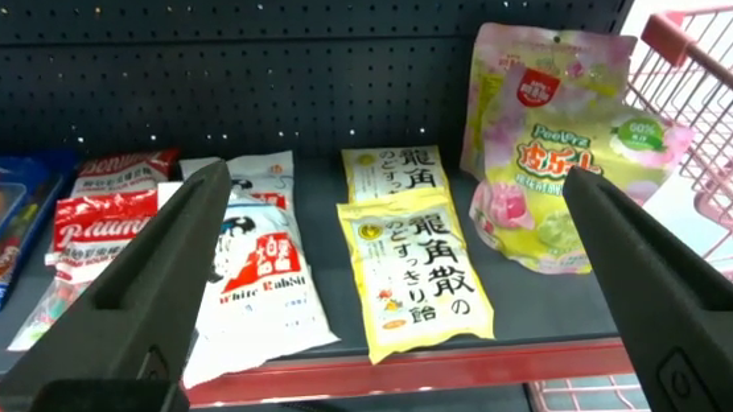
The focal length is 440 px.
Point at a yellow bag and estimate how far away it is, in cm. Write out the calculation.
Location: (423, 296)
Edge pixels: (356, 284), (467, 260)
Apparent span = √((467 − 356)² + (284 − 260)²) = 114 px
Physical span ≈ 10.2 cm
Distance from the camera = focal length × physical span / apparent span = 440 × 10.2 / 114 = 39.4 cm
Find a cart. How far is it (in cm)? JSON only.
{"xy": [709, 79], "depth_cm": 35.0}
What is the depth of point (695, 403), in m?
0.076
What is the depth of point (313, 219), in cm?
44.5
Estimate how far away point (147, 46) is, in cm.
40.8
